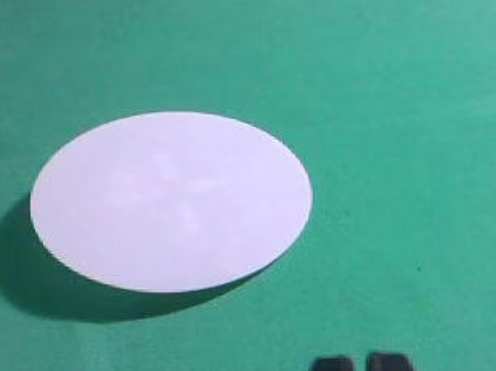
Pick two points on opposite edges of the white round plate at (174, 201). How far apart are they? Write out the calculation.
Real size ~ 11.8 cm
Opposite edges: (31, 202), (312, 202)
Apparent size = 312 - 31 = 281 px
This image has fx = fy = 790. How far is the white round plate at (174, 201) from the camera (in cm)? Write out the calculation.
Depth = focal length * real size / apparent size = 790 * 11.8 / 281 = 33.2 cm
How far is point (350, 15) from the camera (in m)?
0.478
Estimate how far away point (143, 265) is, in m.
0.310
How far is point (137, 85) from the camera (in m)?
0.426
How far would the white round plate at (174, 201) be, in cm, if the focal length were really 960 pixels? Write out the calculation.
Depth = focal length * real size / apparent size = 960 * 11.8 / 281 = 40.3 cm
